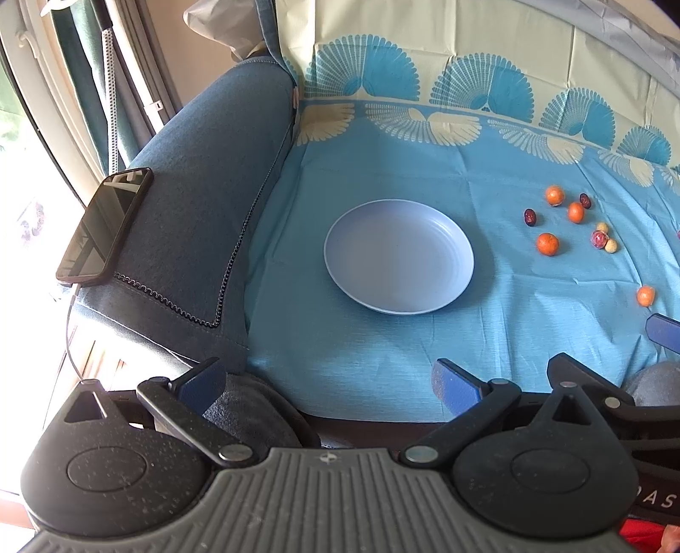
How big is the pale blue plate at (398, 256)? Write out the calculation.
Actual size ≈ 19.9 cm
Edges: (324, 256), (473, 256)
Apparent size = 473 - 324 = 149 px
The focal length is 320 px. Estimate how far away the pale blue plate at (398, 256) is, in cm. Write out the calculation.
Distance = focal length × actual size / apparent size = 320 × 19.9 / 149 = 42.7 cm
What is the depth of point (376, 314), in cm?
37.6
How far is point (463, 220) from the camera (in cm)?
46.4
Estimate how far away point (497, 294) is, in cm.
37.6
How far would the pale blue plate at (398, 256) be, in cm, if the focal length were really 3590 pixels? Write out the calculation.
Distance = focal length × actual size / apparent size = 3590 × 19.9 / 149 = 479.5 cm
